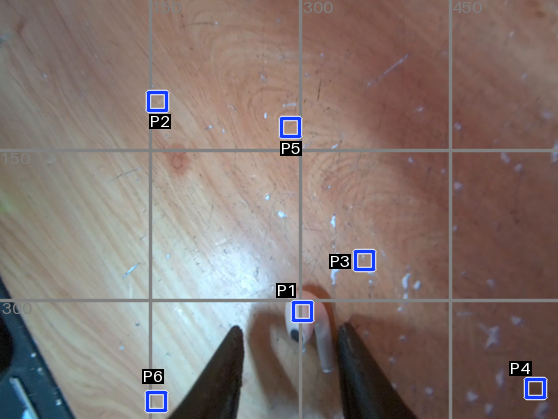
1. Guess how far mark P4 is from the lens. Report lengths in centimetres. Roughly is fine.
8
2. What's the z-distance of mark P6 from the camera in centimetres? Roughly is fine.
11
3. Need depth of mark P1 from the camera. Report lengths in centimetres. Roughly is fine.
10
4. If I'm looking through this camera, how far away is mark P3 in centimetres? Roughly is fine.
10
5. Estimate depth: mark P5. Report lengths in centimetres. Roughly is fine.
11
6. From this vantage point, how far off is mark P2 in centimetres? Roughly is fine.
12
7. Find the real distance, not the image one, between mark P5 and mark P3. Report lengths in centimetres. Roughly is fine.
6
